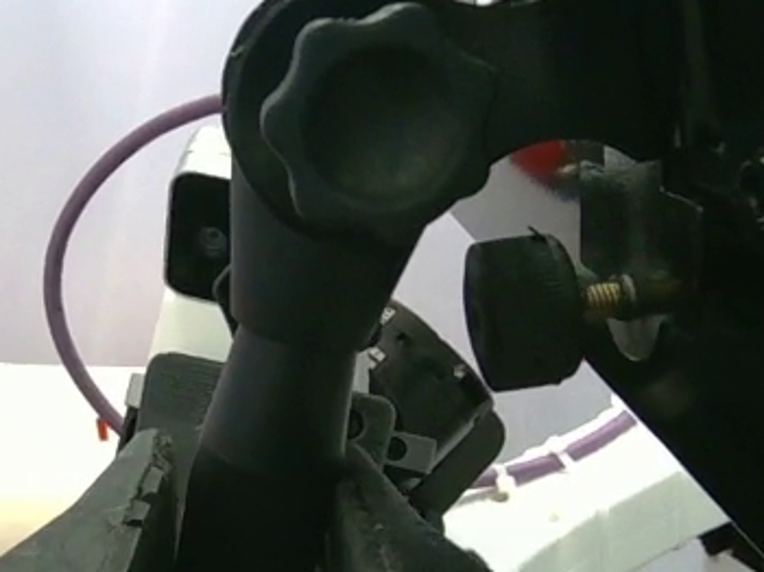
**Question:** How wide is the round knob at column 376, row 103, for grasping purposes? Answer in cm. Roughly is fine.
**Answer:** It's about 3 cm across.

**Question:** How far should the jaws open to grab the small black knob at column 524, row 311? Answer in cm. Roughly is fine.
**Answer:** roughly 2 cm

